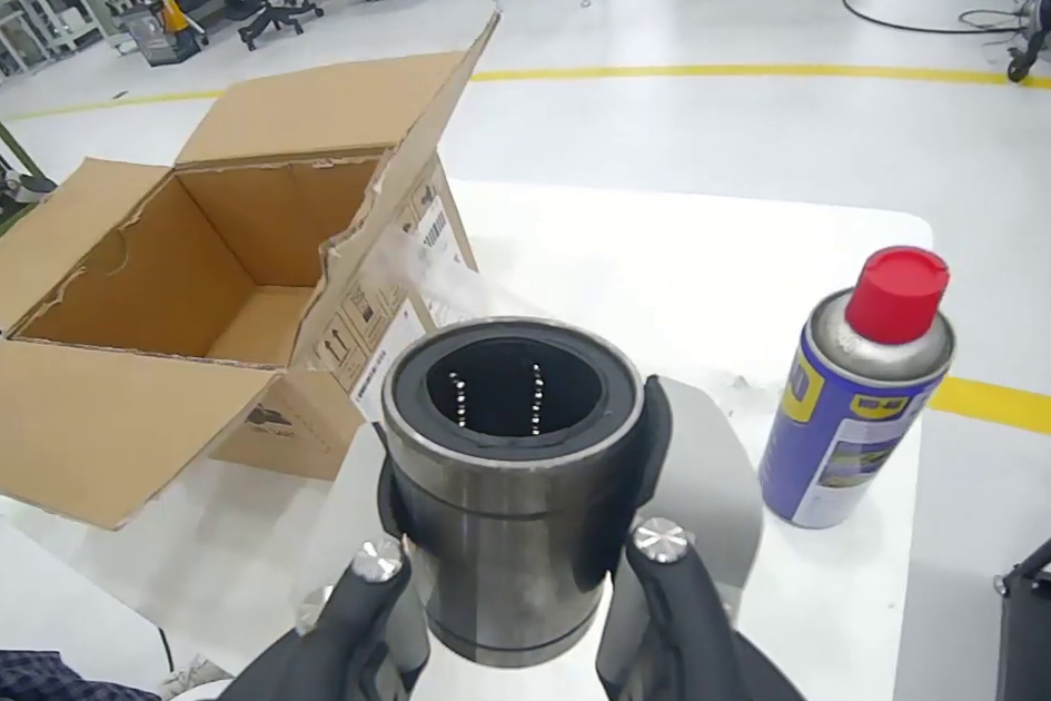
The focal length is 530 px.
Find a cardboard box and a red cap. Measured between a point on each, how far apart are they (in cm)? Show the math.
Cardboard box: pixel (215, 303), depth: about 58.0 cm
Red cap: pixel (901, 283), depth: about 21.5 cm
Offset in the image plane: about 51.0 cm
Depth offset = 58.0 - 21.5 = 36.5 cm
Total distance = sqrt(offset in the image plane^2 + depth offset^2) = sqrt(51.0^2 + 36.5^2) = 62.7 cm
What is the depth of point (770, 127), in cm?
184.2
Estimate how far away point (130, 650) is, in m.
1.098
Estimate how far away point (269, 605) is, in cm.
41.6
